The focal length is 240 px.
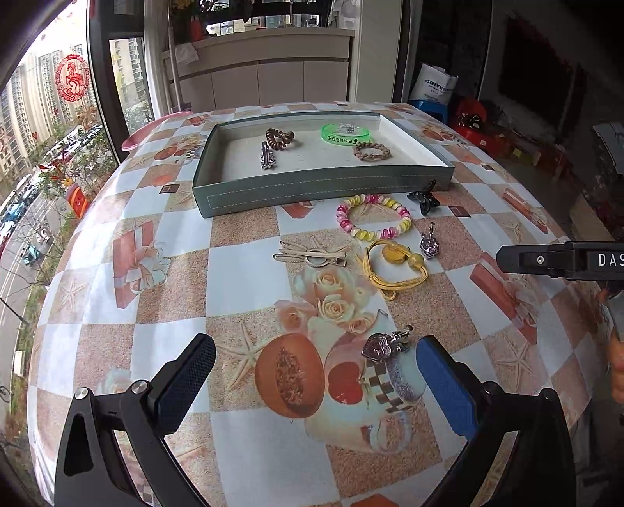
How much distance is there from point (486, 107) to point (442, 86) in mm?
1165

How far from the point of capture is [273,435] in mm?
109

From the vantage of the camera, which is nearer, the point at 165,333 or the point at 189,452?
the point at 189,452

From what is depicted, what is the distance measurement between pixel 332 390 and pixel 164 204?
0.253 meters

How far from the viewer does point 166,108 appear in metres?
1.075

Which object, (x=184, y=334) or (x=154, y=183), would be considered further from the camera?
(x=154, y=183)

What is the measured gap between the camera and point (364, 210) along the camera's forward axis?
229 millimetres

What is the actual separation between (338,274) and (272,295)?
0.051m

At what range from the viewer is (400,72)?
1093mm

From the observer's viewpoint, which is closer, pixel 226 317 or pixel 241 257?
pixel 226 317

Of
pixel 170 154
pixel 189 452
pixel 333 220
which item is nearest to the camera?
pixel 189 452

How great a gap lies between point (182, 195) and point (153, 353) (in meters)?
0.187

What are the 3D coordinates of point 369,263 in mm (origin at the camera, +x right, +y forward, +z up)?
(41, 178, 3)

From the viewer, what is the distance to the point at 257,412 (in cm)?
11.8

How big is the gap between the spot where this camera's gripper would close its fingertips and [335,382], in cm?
3.5

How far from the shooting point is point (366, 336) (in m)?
0.149

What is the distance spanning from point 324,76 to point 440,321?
1.618m

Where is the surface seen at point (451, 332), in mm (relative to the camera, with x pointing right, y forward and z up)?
(98, 148, -47)

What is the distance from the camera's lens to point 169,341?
5.51 inches

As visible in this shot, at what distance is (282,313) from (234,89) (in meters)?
1.579

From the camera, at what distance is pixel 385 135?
36.4cm

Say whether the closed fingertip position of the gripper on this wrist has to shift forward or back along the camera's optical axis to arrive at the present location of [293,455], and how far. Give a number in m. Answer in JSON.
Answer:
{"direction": "back", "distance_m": 0.028}

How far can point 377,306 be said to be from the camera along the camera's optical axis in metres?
0.163

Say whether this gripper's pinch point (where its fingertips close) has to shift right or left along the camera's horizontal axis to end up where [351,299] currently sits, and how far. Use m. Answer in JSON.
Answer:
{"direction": "right", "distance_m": 0.026}

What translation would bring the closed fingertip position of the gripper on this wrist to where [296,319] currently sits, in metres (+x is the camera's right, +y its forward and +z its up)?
(-0.012, 0.025, 0.000)

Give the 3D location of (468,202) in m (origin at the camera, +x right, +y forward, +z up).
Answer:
(0.193, 0.251, 0.081)

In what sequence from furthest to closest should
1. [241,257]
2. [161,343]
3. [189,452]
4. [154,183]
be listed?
1. [154,183]
2. [241,257]
3. [161,343]
4. [189,452]
